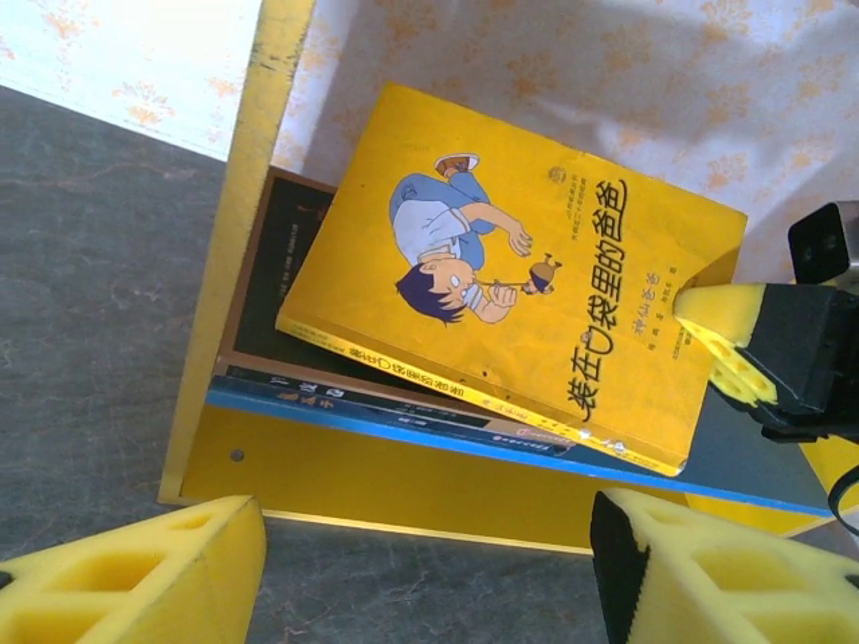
Question for the scene: gripper goes 7 cm ahead in its facing direction — is the yellow book still beyond it?
=> Yes.
sideways move needed to align with the yellow book? [cm]
=> 4.3 right
